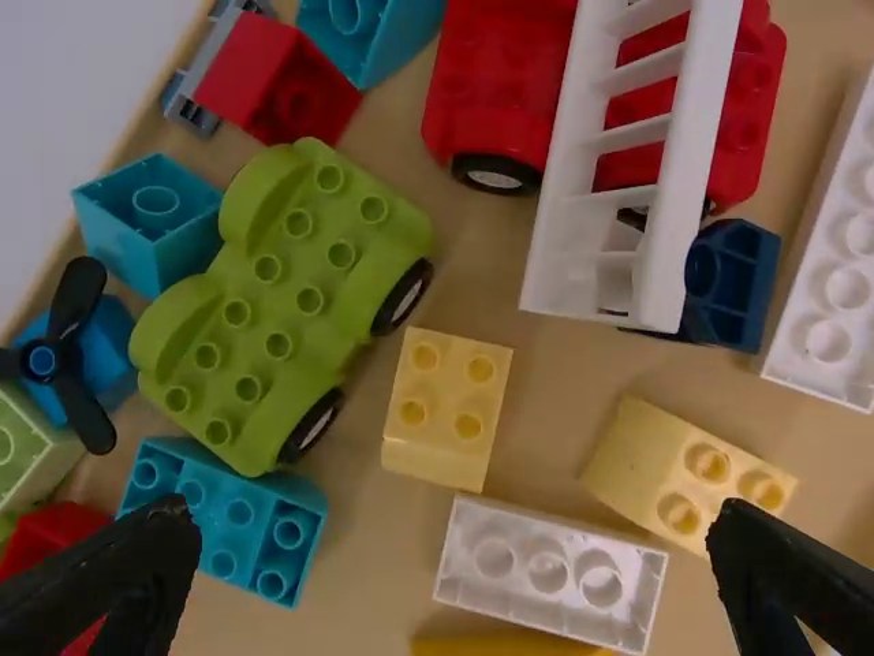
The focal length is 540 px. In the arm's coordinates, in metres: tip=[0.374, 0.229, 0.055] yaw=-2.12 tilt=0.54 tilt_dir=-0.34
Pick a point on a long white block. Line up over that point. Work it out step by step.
Long white block: at (840, 280)
Going straight down, the gripper lands at: (476, 467)
Offset right in the picture ≈ 0.107 m
Offset up in the picture ≈ 0.054 m
Picture right, in the arm's axes = (cos(yaw), sin(yaw)) = (cos(-2.12), sin(-2.12)) = (-0.522, -0.853)
Picture up, in the arm's axes = (-sin(yaw), cos(yaw)) = (0.853, -0.522)
Move = offset right · picture right + offset up · picture up = 0.107 · (-0.522, -0.853) + 0.054 · (0.853, -0.522) = (-0.010, -0.119) m
New position = tip + move = (0.374, 0.229) + (-0.010, -0.119) = (0.364, 0.110) m
Length of the move = √((-0.010)² + (-0.119)²) = 0.119 m
Lined up before the move (within 0.02 m)? 0.119 ≥ 0.02, so no
